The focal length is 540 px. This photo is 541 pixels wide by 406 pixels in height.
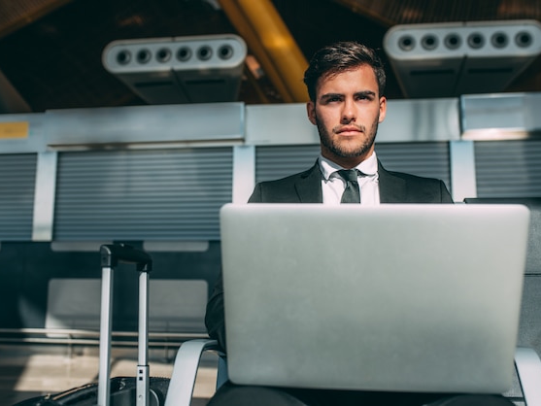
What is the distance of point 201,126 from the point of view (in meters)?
4.31

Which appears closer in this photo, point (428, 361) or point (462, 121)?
point (428, 361)

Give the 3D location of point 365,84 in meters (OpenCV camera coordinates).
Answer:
(0.24, -0.30, 1.36)

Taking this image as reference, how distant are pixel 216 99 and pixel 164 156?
836mm

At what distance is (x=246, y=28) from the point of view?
5751 mm

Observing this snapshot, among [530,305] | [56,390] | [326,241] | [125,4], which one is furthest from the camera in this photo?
[125,4]

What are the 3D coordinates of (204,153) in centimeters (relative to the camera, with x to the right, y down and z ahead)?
(-53, -39, 435)

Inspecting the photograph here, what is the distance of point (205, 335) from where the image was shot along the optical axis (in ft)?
12.7

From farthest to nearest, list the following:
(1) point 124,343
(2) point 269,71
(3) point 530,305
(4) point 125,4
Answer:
(4) point 125,4
(2) point 269,71
(1) point 124,343
(3) point 530,305

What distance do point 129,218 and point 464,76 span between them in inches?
117

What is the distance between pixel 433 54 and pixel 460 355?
12.9 ft

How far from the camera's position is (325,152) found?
1449mm

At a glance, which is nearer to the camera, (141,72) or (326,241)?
(326,241)

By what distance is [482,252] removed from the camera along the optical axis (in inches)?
28.2

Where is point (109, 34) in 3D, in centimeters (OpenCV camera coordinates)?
(-248, -259, 831)

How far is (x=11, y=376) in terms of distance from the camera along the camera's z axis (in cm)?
357

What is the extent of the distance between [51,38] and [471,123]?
249 inches

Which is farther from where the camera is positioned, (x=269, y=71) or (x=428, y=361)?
(x=269, y=71)

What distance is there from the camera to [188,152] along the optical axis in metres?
4.37

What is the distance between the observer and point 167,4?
8.39 metres

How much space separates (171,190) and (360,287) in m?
3.74

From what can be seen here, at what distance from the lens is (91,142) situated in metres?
4.39

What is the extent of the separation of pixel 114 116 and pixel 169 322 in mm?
1737
